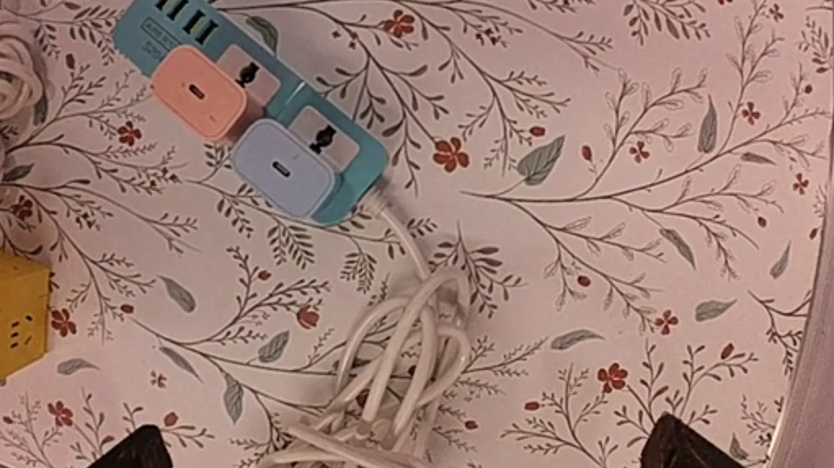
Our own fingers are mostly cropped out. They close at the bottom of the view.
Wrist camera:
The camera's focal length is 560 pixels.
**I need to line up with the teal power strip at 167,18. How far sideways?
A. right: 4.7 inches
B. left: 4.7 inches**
B

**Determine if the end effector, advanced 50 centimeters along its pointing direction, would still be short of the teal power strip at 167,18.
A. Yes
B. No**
B

